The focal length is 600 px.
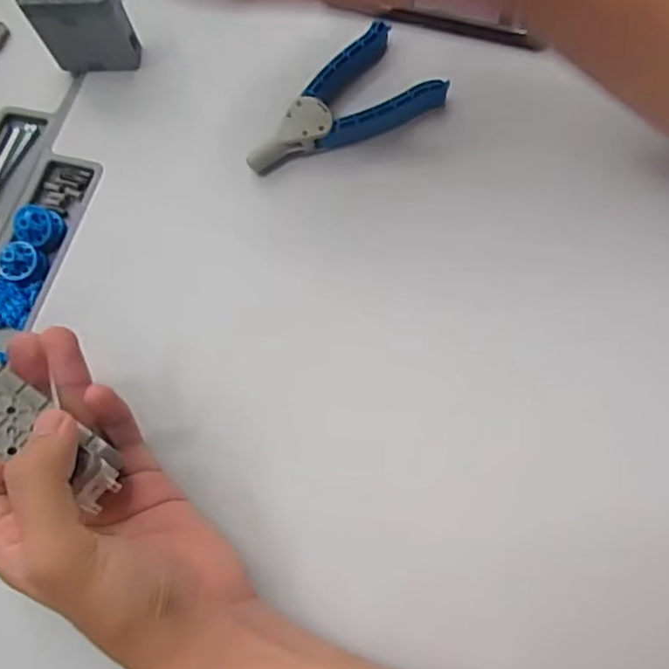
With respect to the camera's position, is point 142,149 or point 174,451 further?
point 142,149

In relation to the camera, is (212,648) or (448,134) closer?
(212,648)

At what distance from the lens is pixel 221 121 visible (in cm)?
42.3

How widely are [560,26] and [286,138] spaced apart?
0.167 meters

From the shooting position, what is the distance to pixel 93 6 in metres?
0.408

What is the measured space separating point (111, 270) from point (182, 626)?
9.30 inches

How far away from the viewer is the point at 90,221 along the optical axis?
1.338ft

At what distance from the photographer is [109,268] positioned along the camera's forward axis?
0.397m

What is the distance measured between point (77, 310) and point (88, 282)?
0.065ft

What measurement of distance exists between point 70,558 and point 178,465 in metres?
0.111

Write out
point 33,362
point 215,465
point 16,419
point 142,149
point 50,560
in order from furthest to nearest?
1. point 142,149
2. point 215,465
3. point 33,362
4. point 16,419
5. point 50,560

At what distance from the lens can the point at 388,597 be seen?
0.989ft

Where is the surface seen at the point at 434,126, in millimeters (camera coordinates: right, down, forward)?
(66, -129, 397)

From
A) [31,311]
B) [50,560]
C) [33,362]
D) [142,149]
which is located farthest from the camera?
[142,149]

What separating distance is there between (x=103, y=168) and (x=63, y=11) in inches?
3.50

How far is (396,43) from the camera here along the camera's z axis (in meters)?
0.423

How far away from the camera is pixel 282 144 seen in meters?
0.395

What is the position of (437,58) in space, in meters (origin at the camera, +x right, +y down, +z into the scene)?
(0.071, -0.181, 0.425)

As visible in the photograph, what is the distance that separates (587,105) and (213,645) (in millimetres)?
358

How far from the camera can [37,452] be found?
23.6cm

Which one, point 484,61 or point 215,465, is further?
point 484,61

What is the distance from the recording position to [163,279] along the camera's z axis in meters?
0.391

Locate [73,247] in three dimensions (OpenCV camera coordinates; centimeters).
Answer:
(-16.1, -5.0, 40.3)
